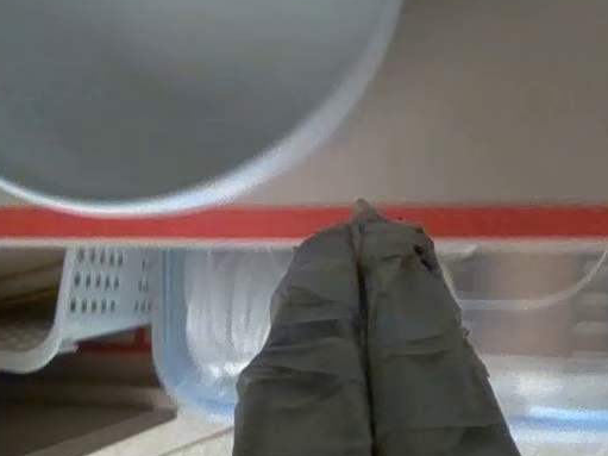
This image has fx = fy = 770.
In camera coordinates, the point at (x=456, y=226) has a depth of 20.6 centimeters.
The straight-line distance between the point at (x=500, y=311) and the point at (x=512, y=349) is 2.1 centimeters.
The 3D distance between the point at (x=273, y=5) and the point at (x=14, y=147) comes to 7.8 centimeters.
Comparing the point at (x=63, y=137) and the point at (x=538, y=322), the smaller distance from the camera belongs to the point at (x=63, y=137).
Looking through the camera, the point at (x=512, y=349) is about 39.2 centimeters away.
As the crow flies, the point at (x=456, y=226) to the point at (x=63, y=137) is 10.2 centimeters.
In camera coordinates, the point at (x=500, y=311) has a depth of 40.1 centimeters.
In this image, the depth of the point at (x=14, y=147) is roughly 17.1 centimeters.
